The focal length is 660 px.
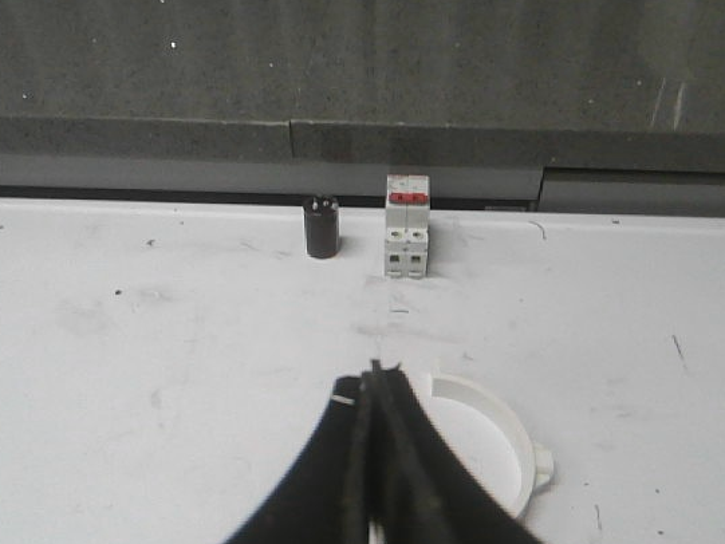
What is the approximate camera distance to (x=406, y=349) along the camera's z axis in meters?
0.497

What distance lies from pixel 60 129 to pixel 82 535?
347mm

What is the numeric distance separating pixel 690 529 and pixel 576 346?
143 millimetres

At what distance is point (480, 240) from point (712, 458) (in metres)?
0.245

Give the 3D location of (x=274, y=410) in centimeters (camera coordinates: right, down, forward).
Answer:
(-6.1, 9.5, 45.9)

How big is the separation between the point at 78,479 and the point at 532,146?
420mm

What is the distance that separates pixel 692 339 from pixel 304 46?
1.479 feet

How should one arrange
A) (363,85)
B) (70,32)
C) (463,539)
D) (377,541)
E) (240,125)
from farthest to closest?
(70,32) > (363,85) > (240,125) > (377,541) > (463,539)

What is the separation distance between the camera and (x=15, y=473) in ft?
1.396

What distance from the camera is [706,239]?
583 mm

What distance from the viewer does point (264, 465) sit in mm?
428

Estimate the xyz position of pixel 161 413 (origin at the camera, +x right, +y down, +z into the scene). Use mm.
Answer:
(-138, 97, 458)

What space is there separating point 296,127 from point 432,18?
0.264m

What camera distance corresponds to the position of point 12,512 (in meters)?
0.407

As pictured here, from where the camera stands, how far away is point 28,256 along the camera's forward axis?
1.900ft

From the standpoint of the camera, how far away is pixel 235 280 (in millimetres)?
553

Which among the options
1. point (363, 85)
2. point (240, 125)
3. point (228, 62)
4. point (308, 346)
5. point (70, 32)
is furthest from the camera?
point (70, 32)

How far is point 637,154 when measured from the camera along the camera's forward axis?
551mm

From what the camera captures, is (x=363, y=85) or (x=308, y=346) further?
(x=363, y=85)

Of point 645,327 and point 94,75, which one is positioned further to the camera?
point 94,75

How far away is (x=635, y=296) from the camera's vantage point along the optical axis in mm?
533

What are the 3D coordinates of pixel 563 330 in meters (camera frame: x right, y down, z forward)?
(0.153, 0.044, 0.508)

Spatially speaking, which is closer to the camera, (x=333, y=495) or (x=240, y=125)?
(x=333, y=495)
